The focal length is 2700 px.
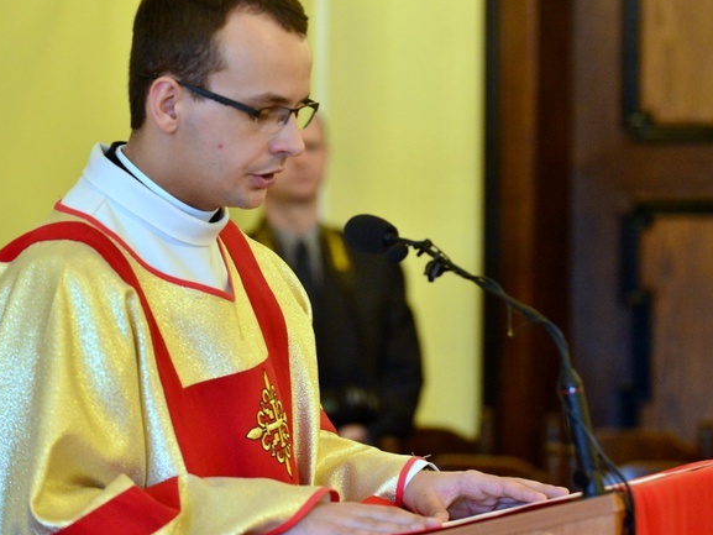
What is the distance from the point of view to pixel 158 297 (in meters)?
4.33

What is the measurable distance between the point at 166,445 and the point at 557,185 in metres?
8.82

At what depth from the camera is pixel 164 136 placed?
436cm

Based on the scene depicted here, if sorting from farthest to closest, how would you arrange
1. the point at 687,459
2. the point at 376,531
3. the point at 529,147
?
the point at 529,147 > the point at 687,459 > the point at 376,531

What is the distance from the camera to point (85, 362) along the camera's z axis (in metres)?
3.98

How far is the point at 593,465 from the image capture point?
3.75 m

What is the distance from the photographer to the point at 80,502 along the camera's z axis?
3.78 metres

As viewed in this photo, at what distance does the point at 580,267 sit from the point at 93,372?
9.27 meters

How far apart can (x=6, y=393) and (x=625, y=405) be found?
9.29 metres

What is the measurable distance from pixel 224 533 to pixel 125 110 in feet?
14.2

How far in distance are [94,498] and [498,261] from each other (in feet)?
28.7

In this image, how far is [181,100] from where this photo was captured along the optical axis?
431 cm

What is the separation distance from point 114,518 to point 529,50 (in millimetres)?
8875

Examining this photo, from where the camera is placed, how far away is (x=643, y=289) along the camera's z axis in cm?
1302

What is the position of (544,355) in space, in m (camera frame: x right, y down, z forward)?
(0.87, 0.41, 12.50)

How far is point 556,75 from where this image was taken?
41.9 ft

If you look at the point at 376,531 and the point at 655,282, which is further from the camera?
the point at 655,282

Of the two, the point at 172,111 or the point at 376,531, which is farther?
the point at 172,111

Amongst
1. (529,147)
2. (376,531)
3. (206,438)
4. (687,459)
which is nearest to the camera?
(376,531)

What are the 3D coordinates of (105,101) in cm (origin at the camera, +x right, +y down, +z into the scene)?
(-74, -49, 796)

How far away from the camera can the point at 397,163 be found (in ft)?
41.2

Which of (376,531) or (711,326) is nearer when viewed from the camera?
(376,531)

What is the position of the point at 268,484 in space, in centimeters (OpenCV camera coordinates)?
(-13, 31, 387)
